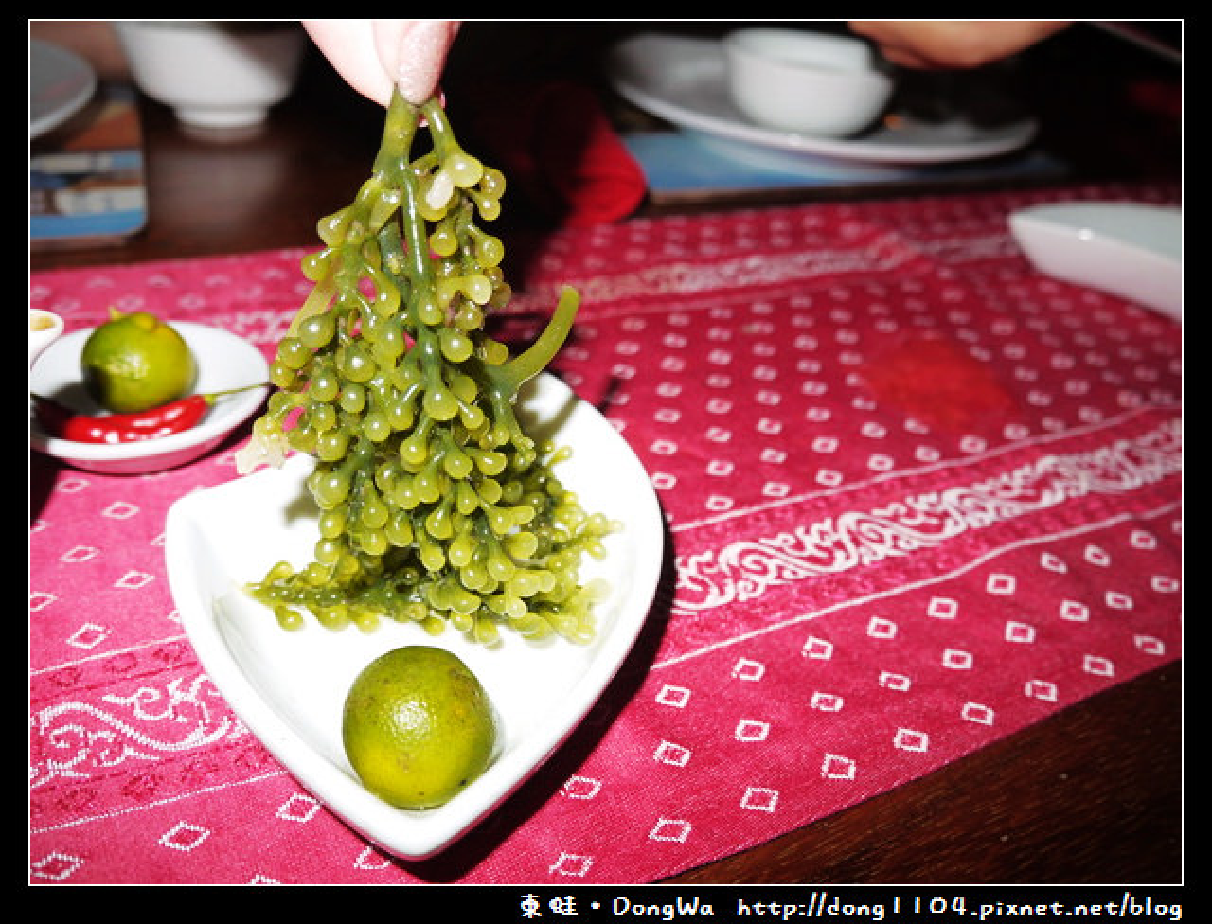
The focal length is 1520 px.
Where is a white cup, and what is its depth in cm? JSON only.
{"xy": [214, 67], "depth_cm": 59.7}
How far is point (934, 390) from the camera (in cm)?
51.2
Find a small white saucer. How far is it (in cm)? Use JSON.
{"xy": [712, 108], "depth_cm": 65.6}
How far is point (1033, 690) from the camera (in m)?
0.404
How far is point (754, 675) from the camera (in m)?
0.399
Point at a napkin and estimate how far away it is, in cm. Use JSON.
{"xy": [559, 150], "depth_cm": 58.3}
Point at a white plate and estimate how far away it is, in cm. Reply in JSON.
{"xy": [332, 659], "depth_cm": 37.4}
